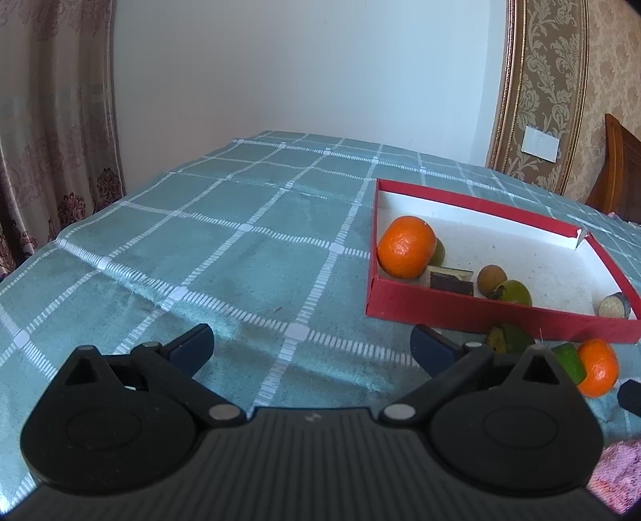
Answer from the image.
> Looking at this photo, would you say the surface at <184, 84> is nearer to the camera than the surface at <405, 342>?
no
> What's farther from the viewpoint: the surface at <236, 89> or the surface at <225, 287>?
Farther: the surface at <236, 89>
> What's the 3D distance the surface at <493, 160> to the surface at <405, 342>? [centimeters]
84.1 centimeters
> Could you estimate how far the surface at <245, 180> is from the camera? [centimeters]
Depth: 38.6 centimeters.
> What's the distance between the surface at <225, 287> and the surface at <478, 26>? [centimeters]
Just about 101.5 centimeters.
